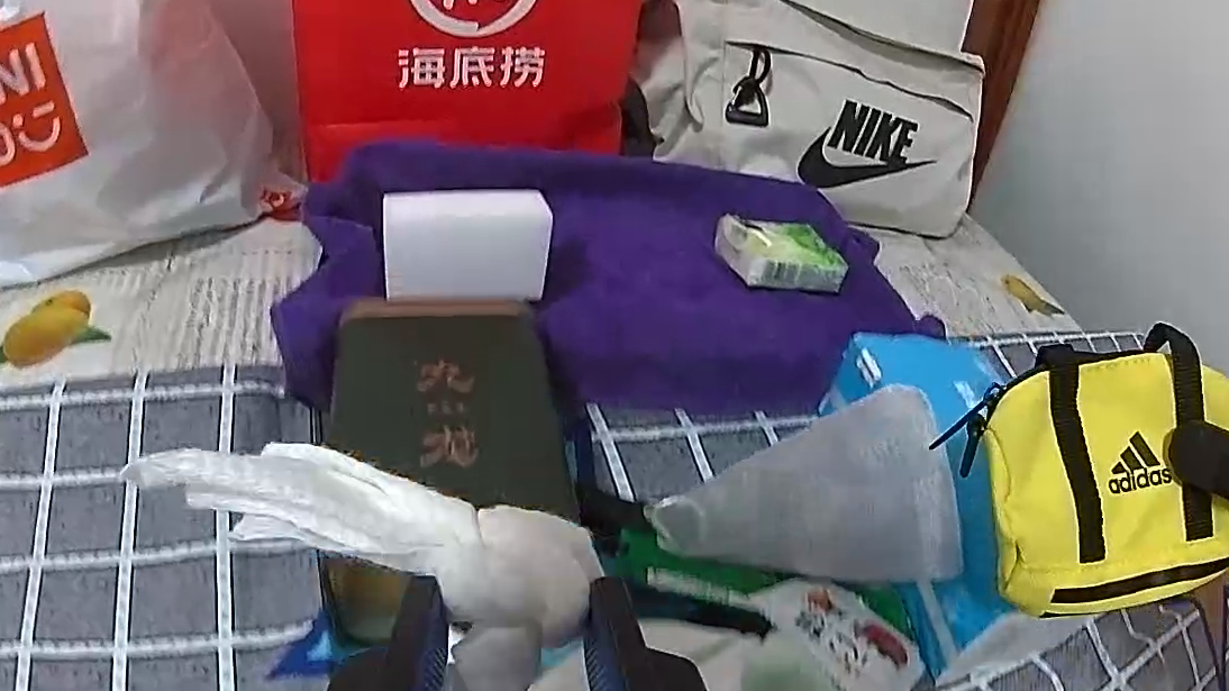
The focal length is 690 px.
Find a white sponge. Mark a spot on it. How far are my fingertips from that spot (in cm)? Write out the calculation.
Where the fingertips would meet: at (512, 602), depth ≈ 13.1 cm
White sponge: at (465, 247), depth ≈ 32.5 cm
Forward = object depth - fingertip depth = 32.5 - 13.1 = 19.4 cm
Right of the fingertips ≈ -2.3 cm
Down from the fingertips ≈ -11.9 cm
Straight-line distance = √(forward² + right² + down²) = √(19.4² + (-2.3)² + (-11.9)²) = 22.9 cm
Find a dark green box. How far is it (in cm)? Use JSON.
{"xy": [452, 416], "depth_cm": 22.9}
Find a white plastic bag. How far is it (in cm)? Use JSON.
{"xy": [415, 528], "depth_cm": 12.8}
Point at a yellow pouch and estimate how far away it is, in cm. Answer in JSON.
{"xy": [1107, 472], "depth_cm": 14.8}
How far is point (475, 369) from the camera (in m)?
0.246
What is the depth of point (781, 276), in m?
0.395
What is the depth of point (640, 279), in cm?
39.9
